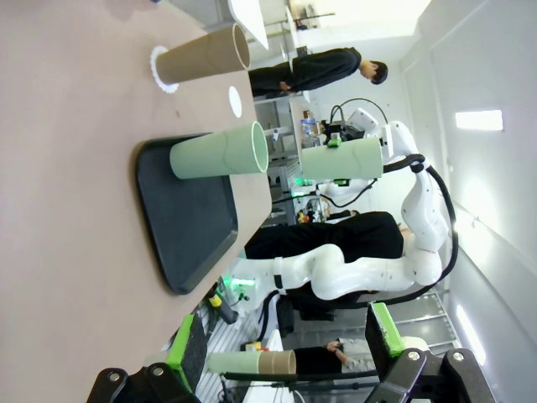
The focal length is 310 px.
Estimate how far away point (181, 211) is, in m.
0.541
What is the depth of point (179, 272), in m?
0.511
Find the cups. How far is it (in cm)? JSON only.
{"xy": [220, 153], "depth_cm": 48.1}
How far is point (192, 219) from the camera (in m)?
0.577
